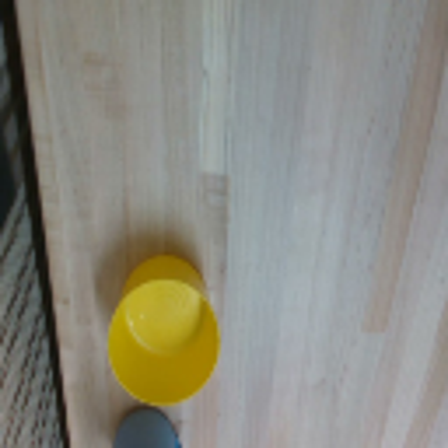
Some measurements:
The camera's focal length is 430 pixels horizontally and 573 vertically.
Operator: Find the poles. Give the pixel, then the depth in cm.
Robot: poles not found
Operator: Can the camera see the yellow bowl right now? (Y/N)
Robot: Y
